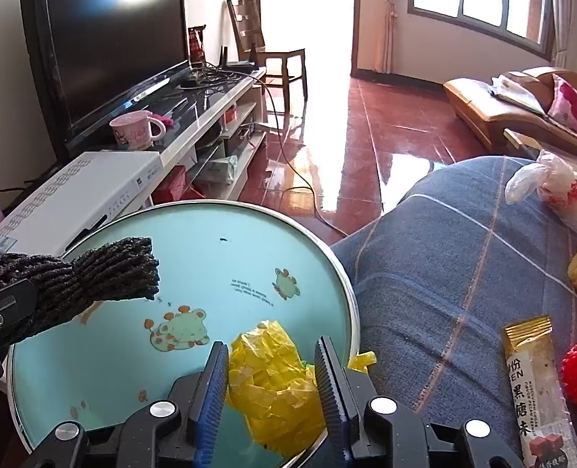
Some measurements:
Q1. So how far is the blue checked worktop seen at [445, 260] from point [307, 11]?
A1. around 3494mm

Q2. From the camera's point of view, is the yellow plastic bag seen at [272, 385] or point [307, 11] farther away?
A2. point [307, 11]

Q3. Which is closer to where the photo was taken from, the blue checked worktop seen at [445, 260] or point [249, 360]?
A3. point [249, 360]

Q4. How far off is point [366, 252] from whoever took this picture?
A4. around 217mm

